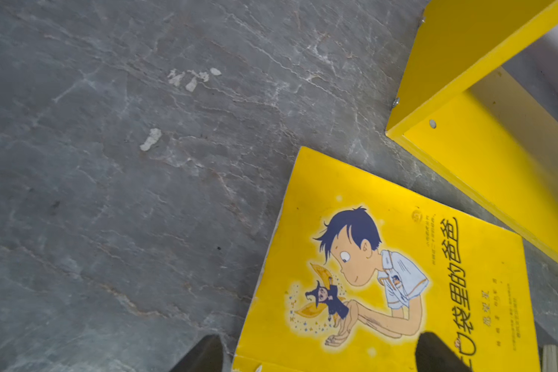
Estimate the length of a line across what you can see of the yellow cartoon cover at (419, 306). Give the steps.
Actual span ~ 21.1 cm
Opposite edges: (265, 258), (537, 343)
Apparent span = sqrt((537 - 265)**2 + (343 - 258)**2) = 285 px
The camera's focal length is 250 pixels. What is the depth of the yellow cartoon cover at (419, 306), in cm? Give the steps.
Distance from the camera = focal length * actual span / apparent span = 250 * 21.1 / 285 = 18.5 cm
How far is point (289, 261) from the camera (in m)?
0.168
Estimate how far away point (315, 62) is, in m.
0.235
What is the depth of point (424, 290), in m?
0.187
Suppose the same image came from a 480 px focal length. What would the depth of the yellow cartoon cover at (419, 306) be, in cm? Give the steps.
Distance from the camera = focal length * actual span / apparent span = 480 * 21.1 / 285 = 35.5 cm
